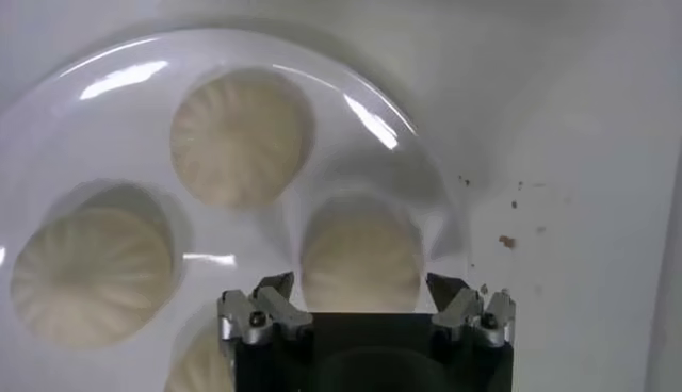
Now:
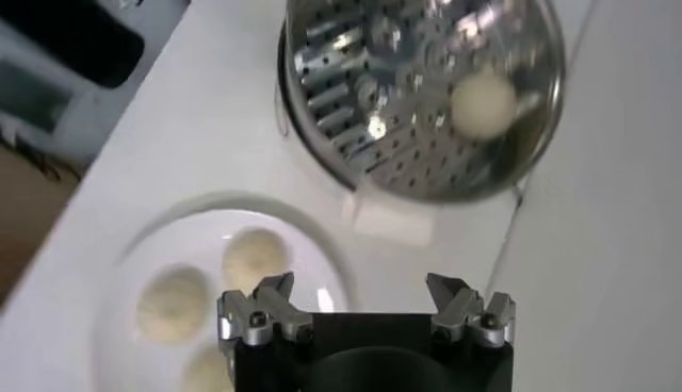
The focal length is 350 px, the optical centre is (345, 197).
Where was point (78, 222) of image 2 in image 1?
out of view
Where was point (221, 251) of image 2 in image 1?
[138, 148]
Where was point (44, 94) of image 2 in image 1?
out of view
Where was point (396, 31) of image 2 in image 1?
out of view
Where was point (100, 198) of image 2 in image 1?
out of view
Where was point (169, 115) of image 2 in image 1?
out of view
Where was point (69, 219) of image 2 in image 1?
out of view
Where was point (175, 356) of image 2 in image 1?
[95, 366]
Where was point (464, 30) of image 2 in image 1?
out of view
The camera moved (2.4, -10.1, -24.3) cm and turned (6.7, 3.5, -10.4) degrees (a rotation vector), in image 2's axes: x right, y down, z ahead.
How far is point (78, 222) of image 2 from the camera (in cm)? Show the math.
In image 1: out of view, so can't triangulate
Depth by eye ≈ 42.8 cm
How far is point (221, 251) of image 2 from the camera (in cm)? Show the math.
In image 1: (138, 148)
Lens distortion: small
With the camera's turn undone = (138, 148) rotated by (-6.7, -3.5, 10.4) degrees = (121, 149)
Shift in y = 149 − 251 = -102 px
Pixels from centre = 149 − 197 = -48 px
Depth = (focal length × move down − pixels from centre × move ahead) ÷ shift = (350 × (-10.1) − (-48) × (-24.3)) ÷ (-102) = (-3535 − 1166.4) ÷ (-102) = -4701.4 ÷ (-102) = 46.1 cm
